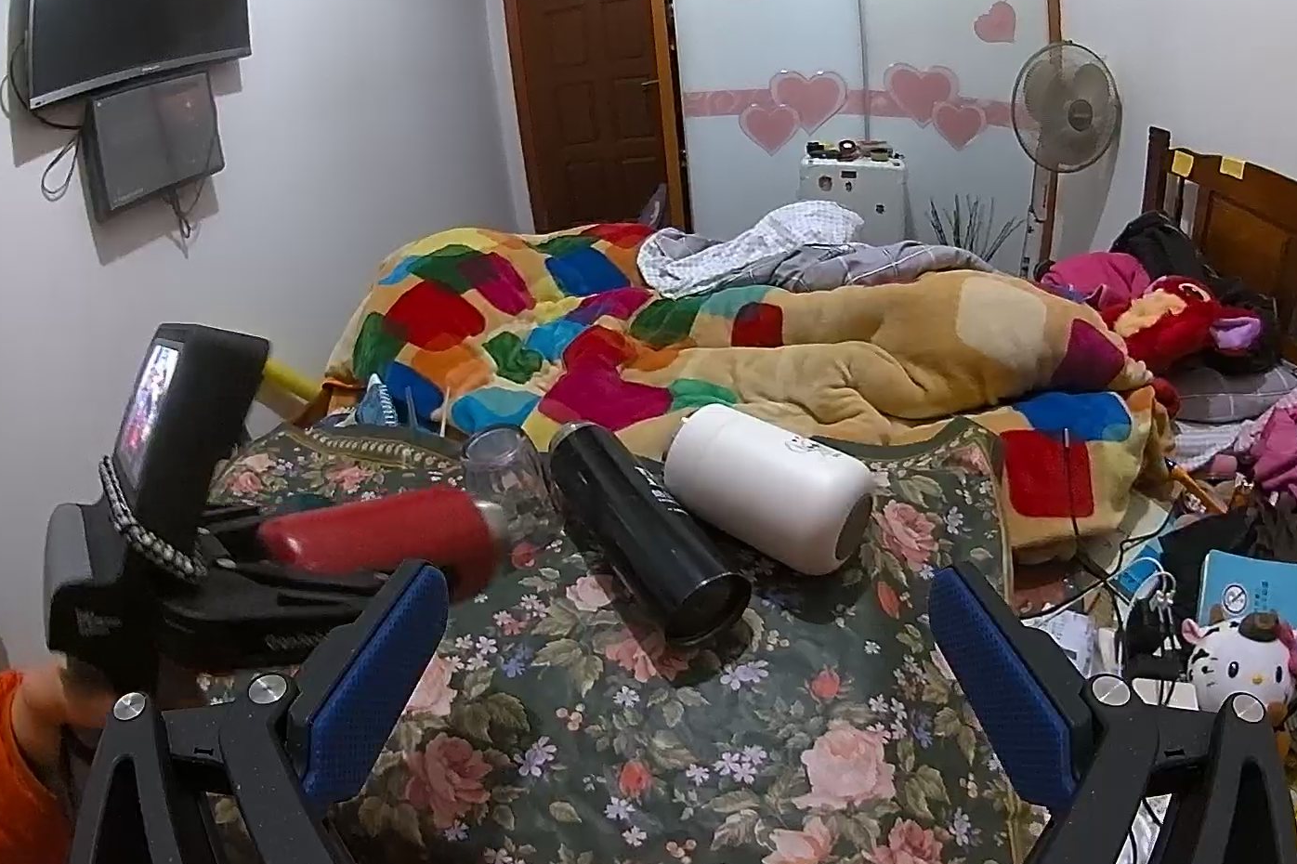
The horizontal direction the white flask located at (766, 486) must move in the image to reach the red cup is left.
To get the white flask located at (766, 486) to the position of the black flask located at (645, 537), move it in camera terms 0.077 m to the left, 0.032 m down and 0.006 m back.
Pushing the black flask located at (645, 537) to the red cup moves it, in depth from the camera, closer
